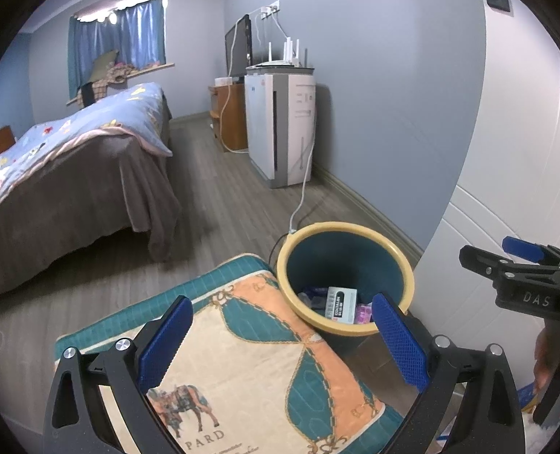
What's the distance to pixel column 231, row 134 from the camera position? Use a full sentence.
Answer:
In this image, the depth of pixel column 231, row 134 is roughly 148.9 cm.
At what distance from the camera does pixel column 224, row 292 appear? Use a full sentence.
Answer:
From the viewpoint of this photo, pixel column 224, row 292 is 37.1 cm away.
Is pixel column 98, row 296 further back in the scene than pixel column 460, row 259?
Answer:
yep
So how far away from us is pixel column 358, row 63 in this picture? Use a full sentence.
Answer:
Relative to the camera, pixel column 358, row 63 sits at a depth of 65.1 cm.
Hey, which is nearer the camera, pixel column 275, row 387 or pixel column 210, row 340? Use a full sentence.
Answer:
Of pixel column 275, row 387 and pixel column 210, row 340, the camera is closer to pixel column 275, row 387.
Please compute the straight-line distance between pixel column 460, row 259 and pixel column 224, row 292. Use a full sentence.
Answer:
Taking depth into account, pixel column 460, row 259 and pixel column 224, row 292 are 35.0 cm apart.
